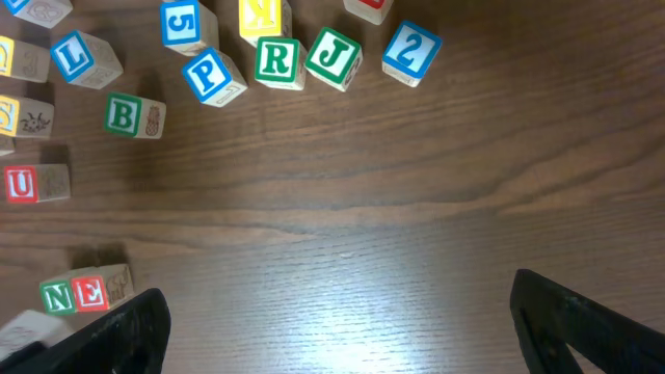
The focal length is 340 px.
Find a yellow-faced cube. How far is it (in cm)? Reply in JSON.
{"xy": [266, 17], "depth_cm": 23.0}
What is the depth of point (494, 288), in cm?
25.6
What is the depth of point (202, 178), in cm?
28.3
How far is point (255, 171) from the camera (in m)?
0.275
